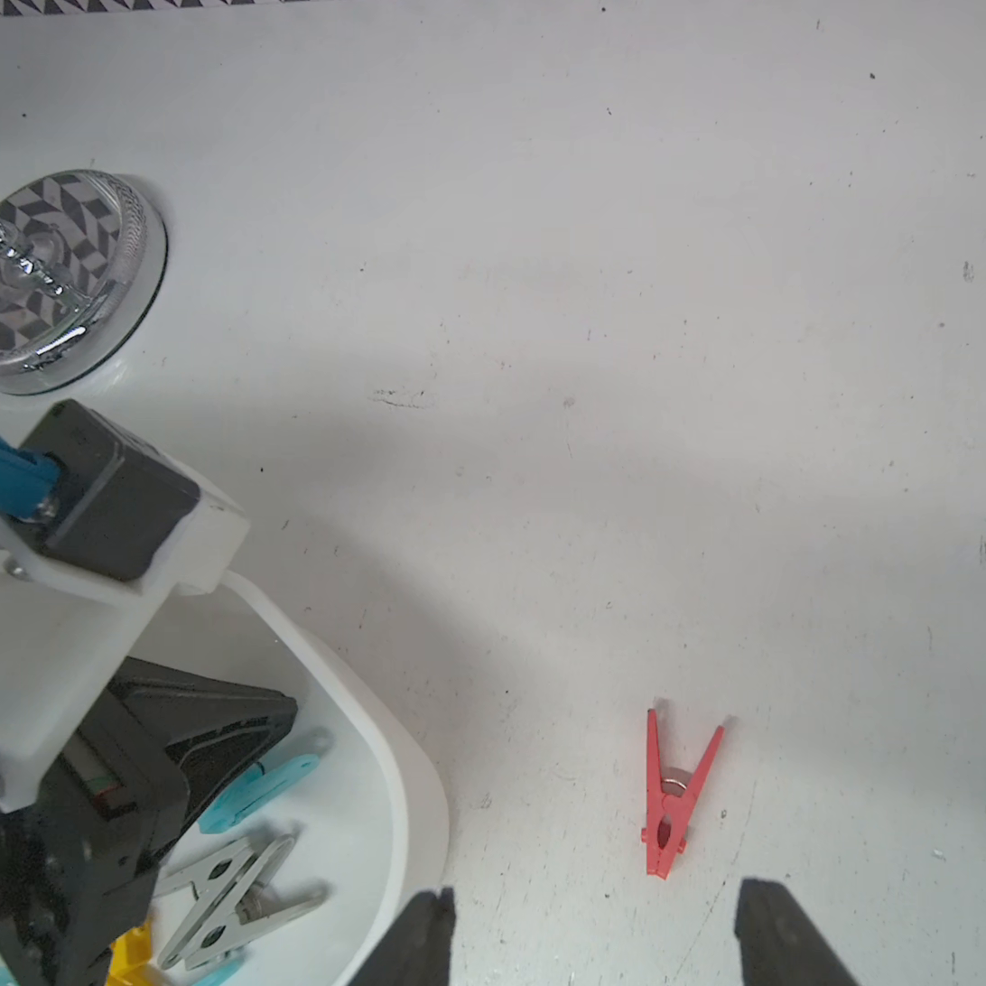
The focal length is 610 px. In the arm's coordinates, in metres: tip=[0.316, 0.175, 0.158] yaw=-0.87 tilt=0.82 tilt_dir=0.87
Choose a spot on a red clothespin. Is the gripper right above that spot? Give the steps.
Red clothespin: pixel (665, 806)
Where the gripper would land: (622, 839)
Error right in the picture: about 0.016 m
Error up in the picture: about 0.011 m
Picture right, in the arm's axes = (cos(yaw), sin(yaw)) = (cos(-0.87), sin(-0.87)) = (0.645, -0.764)
Picture up, in the arm's axes = (-sin(yaw), cos(yaw)) = (0.764, 0.645)
Move = error right * picture right + error up * picture up = 0.016 * (0.645, -0.764) + 0.011 * (0.764, 0.645) = (0.019, -0.005) m
New position = tip + move = (0.316, 0.175) + (0.019, -0.005) = (0.335, 0.170) m
Length of the move = sqrt(0.019^2 + (-0.005)^2) = 0.01965 m
Lined up (within 0.02 m)? 0.01965 < 0.02, so yes
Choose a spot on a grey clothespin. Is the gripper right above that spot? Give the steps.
Grey clothespin: pixel (226, 919)
Where the gripper would land: (622, 839)
Error right in the picture: about -0.160 m
Error up in the picture: about -0.031 m
Picture right, in the arm's axes = (cos(yaw), sin(yaw)) = (cos(-0.87), sin(-0.87)) = (0.645, -0.764)
Picture up, in the arm's axes = (-sin(yaw), cos(yaw)) = (0.764, 0.645)
Move = error right * picture right + error up * picture up = -0.160 * (0.645, -0.764) + (-0.031) * (0.764, 0.645) = (-0.127, 0.102) m
New position = tip + move = (0.316, 0.175) + (-0.127, 0.102) = (0.189, 0.277) m
Length of the move = sqrt((-0.127)^2 + 0.102^2) = 0.163 m
Lined up (within 0.02 m)? 0.163 >= 0.02, so no
